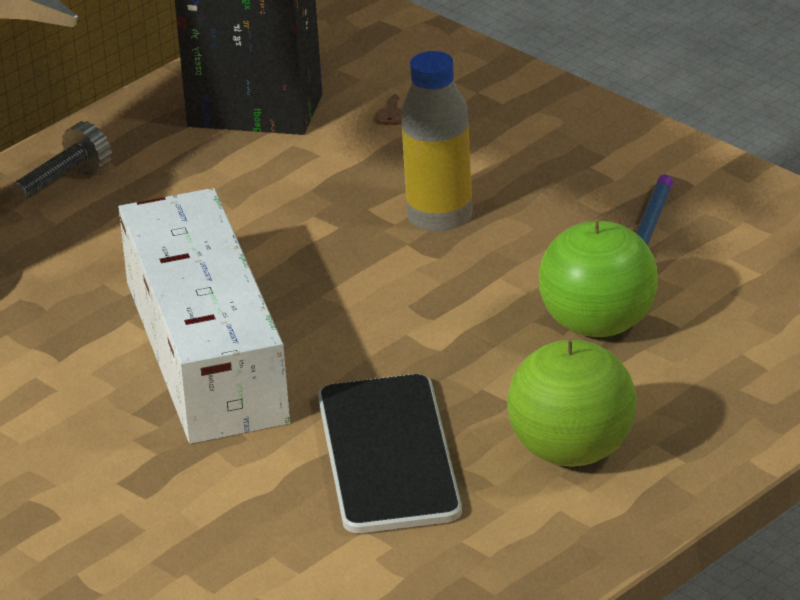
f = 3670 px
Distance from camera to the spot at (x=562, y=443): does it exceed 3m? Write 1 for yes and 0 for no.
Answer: 0
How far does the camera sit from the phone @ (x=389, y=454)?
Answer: 2.37m.
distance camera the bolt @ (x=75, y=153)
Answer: 2.66m.
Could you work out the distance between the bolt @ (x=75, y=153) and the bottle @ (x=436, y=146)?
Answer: 0.28m.
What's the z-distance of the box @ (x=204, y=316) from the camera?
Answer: 2.41m.
